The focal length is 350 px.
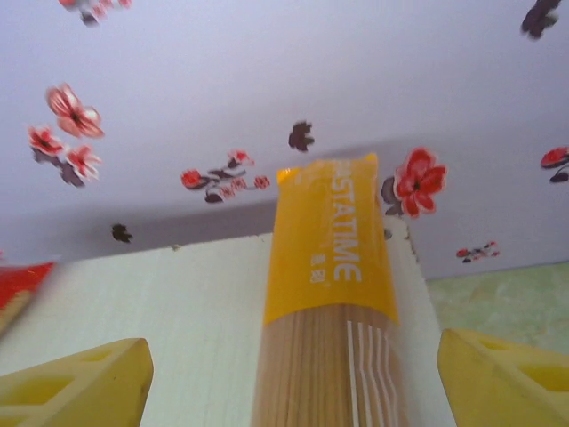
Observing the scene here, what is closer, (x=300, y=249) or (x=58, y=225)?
(x=300, y=249)

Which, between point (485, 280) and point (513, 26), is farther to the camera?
point (485, 280)

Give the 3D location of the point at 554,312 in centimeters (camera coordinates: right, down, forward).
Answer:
(40.7, 15.0, 52.2)

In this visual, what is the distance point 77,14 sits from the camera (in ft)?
1.13

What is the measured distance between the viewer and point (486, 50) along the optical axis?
1.167 feet

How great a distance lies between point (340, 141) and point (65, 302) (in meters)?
0.34

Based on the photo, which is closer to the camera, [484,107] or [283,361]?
[283,361]

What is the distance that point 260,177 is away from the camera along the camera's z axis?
474 mm

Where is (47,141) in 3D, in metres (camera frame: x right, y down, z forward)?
(-0.310, -0.094, 0.444)

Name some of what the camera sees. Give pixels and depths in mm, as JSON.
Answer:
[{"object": "yellow-orange bag", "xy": [328, 294], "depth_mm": 192}]

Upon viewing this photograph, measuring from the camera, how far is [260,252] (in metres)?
0.27

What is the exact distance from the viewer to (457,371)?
8.3 centimetres

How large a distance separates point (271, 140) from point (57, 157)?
0.29 m

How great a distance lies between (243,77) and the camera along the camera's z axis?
0.38 meters

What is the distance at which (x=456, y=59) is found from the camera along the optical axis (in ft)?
1.19

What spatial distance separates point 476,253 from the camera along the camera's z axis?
0.57 m

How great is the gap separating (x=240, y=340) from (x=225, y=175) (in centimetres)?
29.0

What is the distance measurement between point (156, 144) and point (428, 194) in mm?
373
